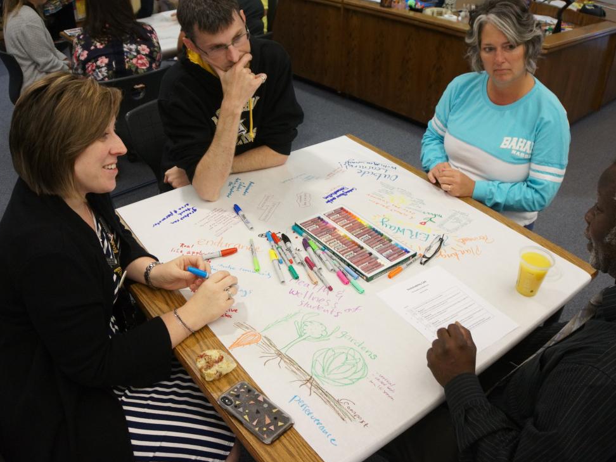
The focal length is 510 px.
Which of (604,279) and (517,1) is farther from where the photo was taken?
(604,279)

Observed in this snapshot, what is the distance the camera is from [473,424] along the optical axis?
39.7 inches

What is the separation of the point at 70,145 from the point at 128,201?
215 centimetres

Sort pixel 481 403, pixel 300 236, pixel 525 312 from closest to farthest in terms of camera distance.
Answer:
1. pixel 481 403
2. pixel 525 312
3. pixel 300 236

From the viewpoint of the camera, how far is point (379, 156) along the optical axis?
6.29 feet

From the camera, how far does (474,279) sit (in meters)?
1.33

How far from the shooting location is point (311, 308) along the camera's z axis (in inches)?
48.4

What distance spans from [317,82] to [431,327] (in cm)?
386

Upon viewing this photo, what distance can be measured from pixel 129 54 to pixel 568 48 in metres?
2.83

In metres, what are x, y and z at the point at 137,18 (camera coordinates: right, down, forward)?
(-1.37, -1.70, 4.03)

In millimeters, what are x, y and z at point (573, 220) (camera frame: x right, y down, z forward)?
(1542, -62, 2970)

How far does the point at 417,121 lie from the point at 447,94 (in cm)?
211

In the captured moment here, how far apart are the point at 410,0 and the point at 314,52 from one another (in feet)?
3.40

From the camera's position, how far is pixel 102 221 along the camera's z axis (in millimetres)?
1393

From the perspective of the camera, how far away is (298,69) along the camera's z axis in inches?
189

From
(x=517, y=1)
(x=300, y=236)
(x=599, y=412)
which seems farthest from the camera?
(x=517, y=1)

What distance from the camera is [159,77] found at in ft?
8.73

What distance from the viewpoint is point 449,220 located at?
1.56 meters

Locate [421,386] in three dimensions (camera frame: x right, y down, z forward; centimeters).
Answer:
(24, 32, 106)

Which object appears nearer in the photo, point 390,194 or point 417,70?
point 390,194

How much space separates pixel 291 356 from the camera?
111cm

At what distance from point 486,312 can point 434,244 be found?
27 centimetres
